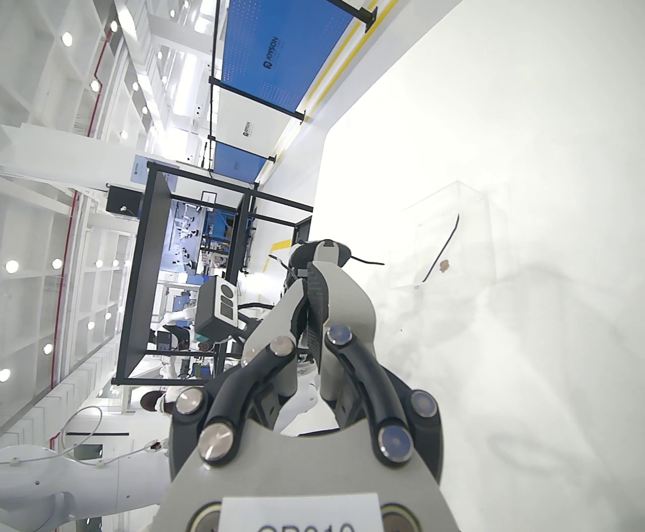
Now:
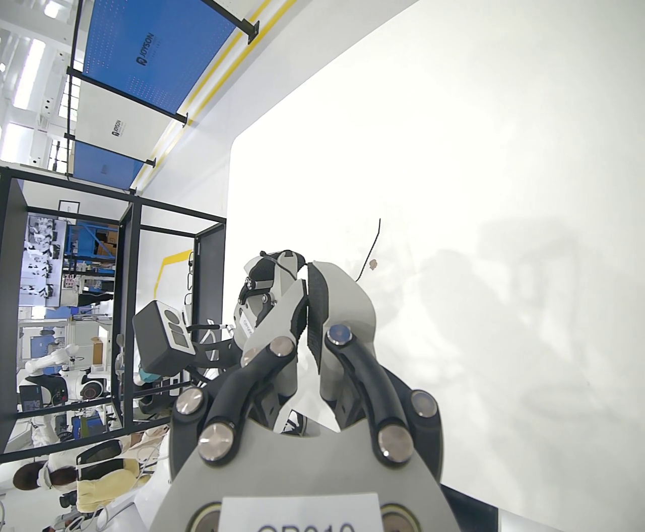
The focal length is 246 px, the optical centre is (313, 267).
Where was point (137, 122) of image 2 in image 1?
[263, 122]
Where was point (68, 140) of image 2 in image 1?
[211, 141]
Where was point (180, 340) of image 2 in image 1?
[227, 312]
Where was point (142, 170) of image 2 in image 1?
[265, 166]
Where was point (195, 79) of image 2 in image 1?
[312, 77]
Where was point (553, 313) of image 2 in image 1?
out of view
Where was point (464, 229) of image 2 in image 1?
[573, 232]
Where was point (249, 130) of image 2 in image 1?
[341, 121]
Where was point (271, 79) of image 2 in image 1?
[381, 68]
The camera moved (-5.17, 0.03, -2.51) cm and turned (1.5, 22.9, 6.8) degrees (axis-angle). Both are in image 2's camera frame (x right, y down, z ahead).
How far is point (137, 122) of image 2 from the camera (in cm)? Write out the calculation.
Same point in image 1: (263, 122)
Lens distortion: too large to triangulate
Depth by eye ≈ 311.3 cm
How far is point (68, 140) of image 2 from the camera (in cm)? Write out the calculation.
Same point in image 1: (211, 141)
Lens distortion: too large to triangulate
Depth by eye ≈ 314.1 cm
